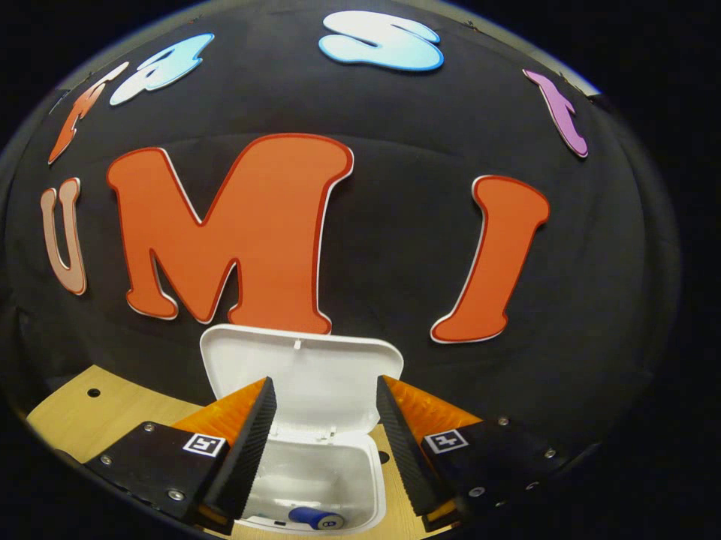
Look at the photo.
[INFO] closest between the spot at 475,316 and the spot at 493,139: spot at 493,139
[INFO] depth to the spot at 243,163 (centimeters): 22
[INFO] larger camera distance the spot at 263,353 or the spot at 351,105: spot at 351,105
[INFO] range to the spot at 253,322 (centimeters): 30
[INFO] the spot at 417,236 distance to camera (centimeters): 28
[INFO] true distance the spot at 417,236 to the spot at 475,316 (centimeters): 18
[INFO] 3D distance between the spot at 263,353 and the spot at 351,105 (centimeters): 32
